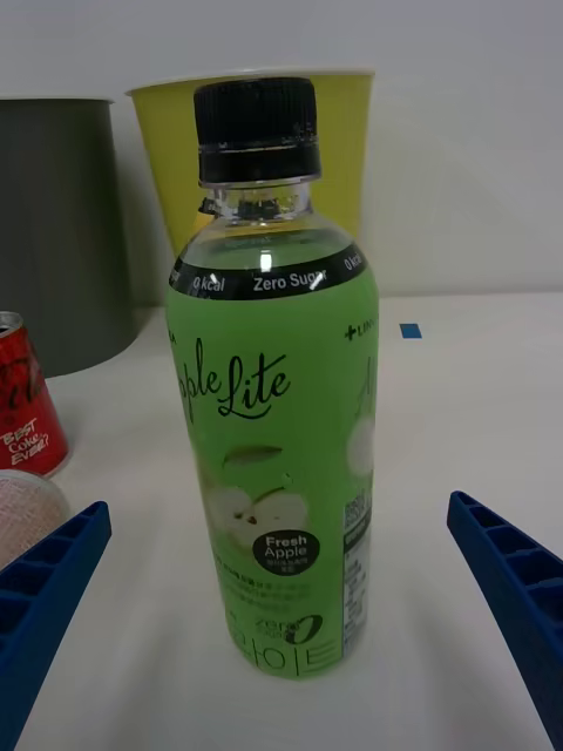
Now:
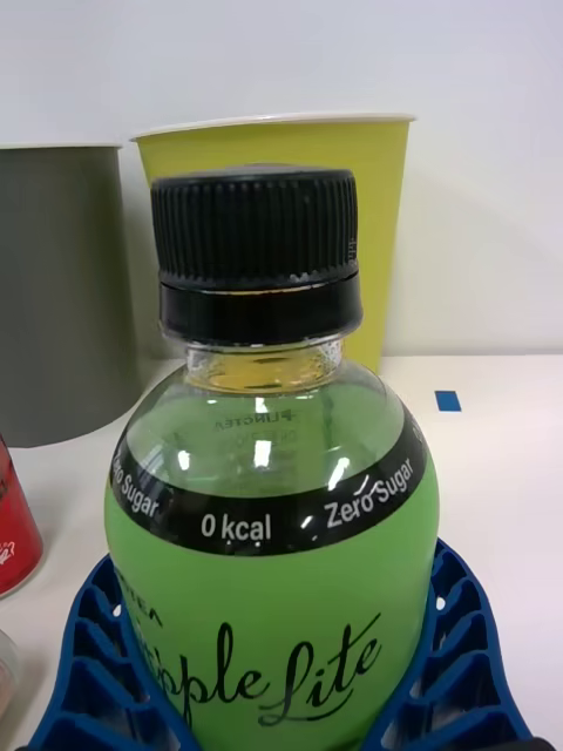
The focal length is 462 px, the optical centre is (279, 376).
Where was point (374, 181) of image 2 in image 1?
[341, 128]
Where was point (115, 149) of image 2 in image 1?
[107, 103]
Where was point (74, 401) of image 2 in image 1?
[79, 337]
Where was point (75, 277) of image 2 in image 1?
[78, 222]
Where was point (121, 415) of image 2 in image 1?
[120, 352]
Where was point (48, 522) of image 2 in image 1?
[68, 432]
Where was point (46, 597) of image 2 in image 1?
[76, 481]
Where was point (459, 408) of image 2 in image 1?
[419, 336]
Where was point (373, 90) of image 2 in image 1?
[341, 49]
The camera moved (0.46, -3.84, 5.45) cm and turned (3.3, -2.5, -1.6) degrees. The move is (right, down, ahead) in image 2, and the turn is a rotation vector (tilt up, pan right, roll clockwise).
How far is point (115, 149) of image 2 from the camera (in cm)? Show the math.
Match in image 1: (107, 103)
Lens distortion: small
Without the rotation = (107, 103) rotated by (-3.3, 2.5, 1.6) degrees = (141, 137)
Shift in x = 141 - 115 = 26 px
Pixels from centre = 141 - 279 = -138 px
Depth = (focal length · move right - pixels from centre · move ahead) / shift = (462 · 0.46 - (-138) · 5.45) / 26 = (212.52 - (-752.1)) / 26 = 964.62 / 26 = 37.1 cm
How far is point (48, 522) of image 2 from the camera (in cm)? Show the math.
Match in image 1: (68, 432)
Lens distortion: small
Without the rotation = (68, 432) rotated by (-3.3, 2.5, 1.6) degrees = (88, 452)
Shift in y = 452 - 522 = -70 px
Pixels from centre = 452 - 376 = 76 px
Depth = (focal length · move down - pixels from centre · move ahead) / shift = (462 · (-3.84) - 76 · 5.45) / (-70) = (-1774.08 - 414.2) / (-70) = -2188.28 / (-70) = 31.3 cm
